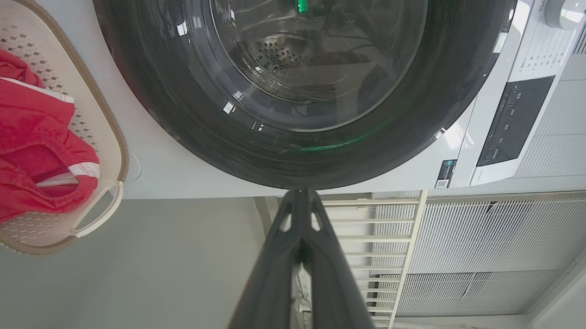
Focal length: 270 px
1. Would you say pixel (369, 120) is behind pixel (184, 189), depth-wise, from the camera's view? Write 1 for yes and 0 for no.
0
2. Tell me how much more distant the cream basket @ (99, 127) is than pixel (105, 37). Answer in cm.
6.3 centimetres.
3. i need the depth for pixel (471, 137)
Answer in cm.
40.9 centimetres.
4. how far apart the cream basket @ (99, 127) and pixel (30, 197)
Answer in cm.
12.9 centimetres.
